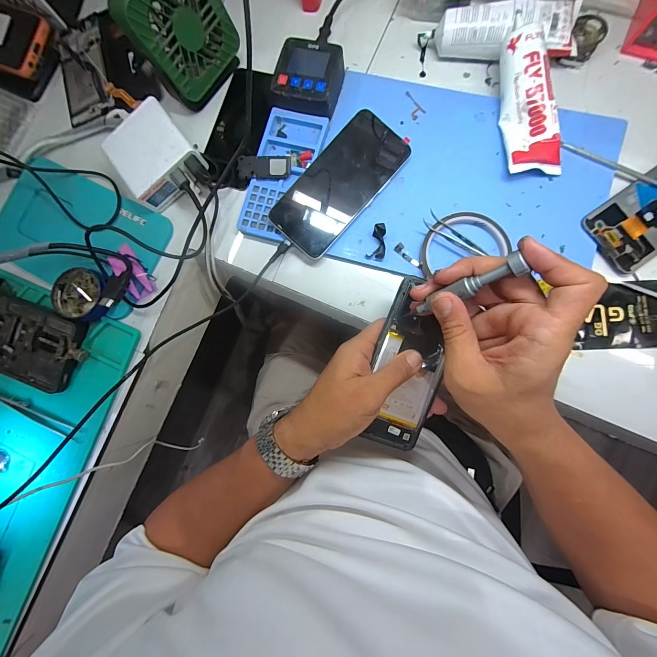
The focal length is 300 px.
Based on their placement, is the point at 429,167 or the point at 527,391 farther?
the point at 429,167

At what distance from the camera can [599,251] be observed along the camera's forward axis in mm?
311

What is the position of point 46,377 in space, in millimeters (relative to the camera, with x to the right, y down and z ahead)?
(-327, 57, 347)

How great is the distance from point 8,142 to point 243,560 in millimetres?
586

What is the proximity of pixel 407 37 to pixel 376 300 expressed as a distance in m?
0.329

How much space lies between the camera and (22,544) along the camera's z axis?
34.9 centimetres

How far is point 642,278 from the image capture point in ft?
1.021

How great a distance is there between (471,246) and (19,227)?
0.560 meters

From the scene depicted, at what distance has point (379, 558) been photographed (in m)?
0.223

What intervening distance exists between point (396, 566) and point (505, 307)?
0.669 ft

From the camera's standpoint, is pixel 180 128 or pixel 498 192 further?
pixel 180 128

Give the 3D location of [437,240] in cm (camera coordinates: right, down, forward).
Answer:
(11.8, -9.5, 32.5)

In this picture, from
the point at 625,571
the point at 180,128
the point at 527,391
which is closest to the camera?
the point at 527,391

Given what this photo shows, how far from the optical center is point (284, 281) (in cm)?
34.8

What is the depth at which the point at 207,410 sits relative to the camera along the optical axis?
1.106 m

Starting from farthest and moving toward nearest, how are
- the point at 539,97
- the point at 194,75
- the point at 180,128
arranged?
the point at 180,128 > the point at 194,75 > the point at 539,97

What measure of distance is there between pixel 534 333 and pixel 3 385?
0.556 meters

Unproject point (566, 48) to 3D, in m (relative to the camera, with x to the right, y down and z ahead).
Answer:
(0.254, -0.297, 0.319)

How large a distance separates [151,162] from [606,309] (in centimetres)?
51.0

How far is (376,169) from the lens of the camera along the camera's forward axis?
33.2 cm

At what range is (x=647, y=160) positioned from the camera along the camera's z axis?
1.048 ft

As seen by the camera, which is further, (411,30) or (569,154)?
(411,30)

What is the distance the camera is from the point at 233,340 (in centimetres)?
110.9
